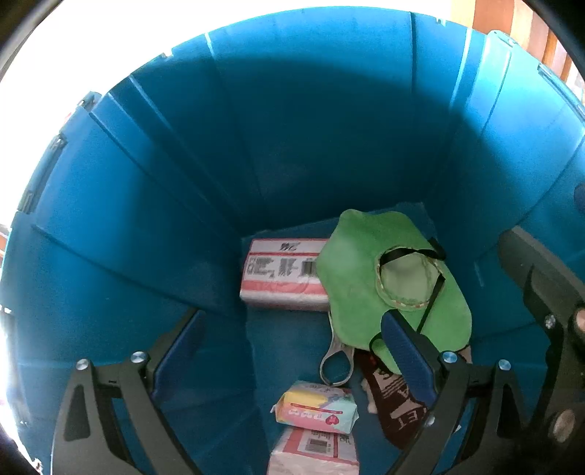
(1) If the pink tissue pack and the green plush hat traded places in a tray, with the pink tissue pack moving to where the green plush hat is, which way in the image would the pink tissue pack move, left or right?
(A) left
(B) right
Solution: B
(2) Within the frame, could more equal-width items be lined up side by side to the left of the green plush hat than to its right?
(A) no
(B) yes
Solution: B
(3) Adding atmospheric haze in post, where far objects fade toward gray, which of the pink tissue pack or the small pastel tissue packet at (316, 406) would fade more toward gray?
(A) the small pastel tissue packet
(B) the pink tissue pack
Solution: B
